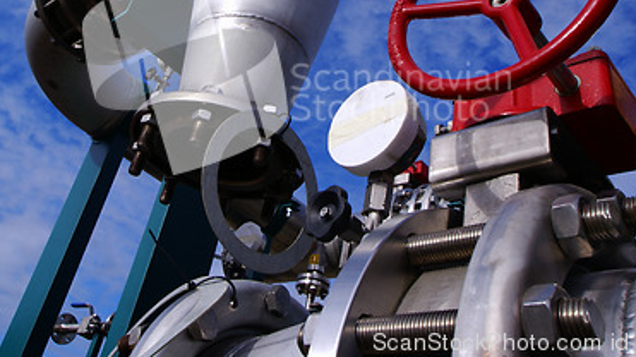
How long is the nut located at <571, 227>, measured along its longest visible side? Give it in centimetres. Number only. 5.1
What's the grasp width for the white round disc located at <374, 127>? Give it in centimetres. Number only. 9.4
Straight-line distance, the white round disc located at <374, 127> to the nut located at <571, 227>? Give it in centimetres. Number only. 40.2
